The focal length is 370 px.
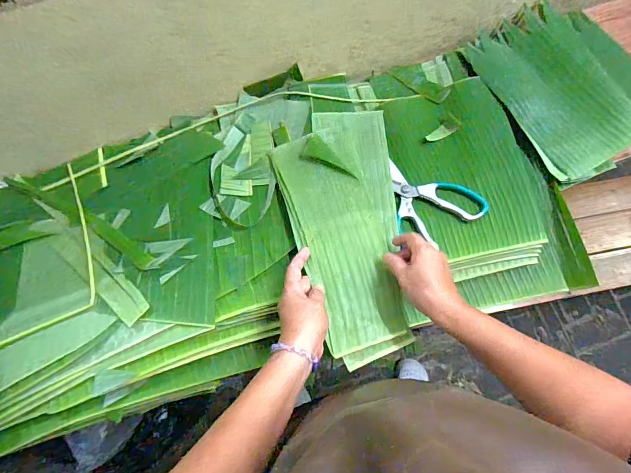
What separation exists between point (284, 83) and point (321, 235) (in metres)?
0.276

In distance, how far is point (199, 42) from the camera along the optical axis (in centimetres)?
55.3

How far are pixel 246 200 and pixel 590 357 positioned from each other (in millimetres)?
1347

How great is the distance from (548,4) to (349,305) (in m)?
0.643

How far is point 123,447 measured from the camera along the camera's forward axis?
0.657 m

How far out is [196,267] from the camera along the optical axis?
1.780 ft

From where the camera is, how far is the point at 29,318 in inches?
22.10

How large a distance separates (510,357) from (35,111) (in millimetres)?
760

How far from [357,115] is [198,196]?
28.8 centimetres

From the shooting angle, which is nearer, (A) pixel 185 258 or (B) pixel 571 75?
(A) pixel 185 258

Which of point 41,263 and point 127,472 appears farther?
point 127,472

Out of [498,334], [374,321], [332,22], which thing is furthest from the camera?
[332,22]

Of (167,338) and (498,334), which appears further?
(167,338)

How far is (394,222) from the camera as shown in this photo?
57.3cm

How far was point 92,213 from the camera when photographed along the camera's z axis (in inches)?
23.58

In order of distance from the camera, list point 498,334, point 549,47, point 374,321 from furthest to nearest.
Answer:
point 549,47 > point 374,321 > point 498,334

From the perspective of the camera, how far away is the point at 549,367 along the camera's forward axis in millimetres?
349

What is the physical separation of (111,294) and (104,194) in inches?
6.71

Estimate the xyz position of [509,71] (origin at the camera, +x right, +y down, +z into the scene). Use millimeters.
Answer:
(338, -288, 624)

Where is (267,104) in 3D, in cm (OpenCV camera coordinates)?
(-7.9, -22.3, 64.4)

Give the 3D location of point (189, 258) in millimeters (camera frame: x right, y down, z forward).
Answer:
(-176, 32, 545)

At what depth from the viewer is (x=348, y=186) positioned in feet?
1.926

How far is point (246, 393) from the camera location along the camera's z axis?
1.298 feet
